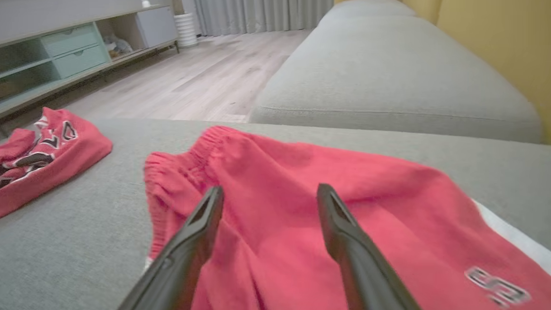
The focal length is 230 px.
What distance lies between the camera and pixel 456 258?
14.0 centimetres

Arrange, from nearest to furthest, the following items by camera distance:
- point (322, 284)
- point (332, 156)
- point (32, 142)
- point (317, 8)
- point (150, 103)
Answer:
1. point (322, 284)
2. point (332, 156)
3. point (32, 142)
4. point (150, 103)
5. point (317, 8)

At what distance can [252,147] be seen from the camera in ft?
0.54

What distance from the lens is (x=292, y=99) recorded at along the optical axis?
20.01 inches

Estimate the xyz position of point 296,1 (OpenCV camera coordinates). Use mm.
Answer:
(264, -1969, 3168)

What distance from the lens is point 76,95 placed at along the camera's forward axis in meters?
1.91

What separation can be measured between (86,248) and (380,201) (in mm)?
240

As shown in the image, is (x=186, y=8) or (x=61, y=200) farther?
(x=186, y=8)

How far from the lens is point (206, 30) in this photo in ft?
11.93

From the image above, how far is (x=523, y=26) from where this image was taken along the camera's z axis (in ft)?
1.74

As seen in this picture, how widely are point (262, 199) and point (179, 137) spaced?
0.748 feet

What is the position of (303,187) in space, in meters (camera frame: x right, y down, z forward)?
(0.019, 0.023, 0.164)

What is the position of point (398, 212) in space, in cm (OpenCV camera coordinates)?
(8.8, 4.1, 16.6)

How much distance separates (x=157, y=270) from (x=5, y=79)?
2.37m

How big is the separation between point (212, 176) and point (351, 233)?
0.339 feet

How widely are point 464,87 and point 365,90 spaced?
0.18 metres

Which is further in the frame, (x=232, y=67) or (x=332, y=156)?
(x=232, y=67)

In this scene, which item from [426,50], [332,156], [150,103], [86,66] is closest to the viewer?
[332,156]

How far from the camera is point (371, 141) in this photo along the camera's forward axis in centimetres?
28.6

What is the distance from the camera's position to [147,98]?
1.67 meters

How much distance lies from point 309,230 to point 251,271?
0.05 m

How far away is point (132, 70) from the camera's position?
2370 millimetres

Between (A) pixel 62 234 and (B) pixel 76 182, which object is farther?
(B) pixel 76 182
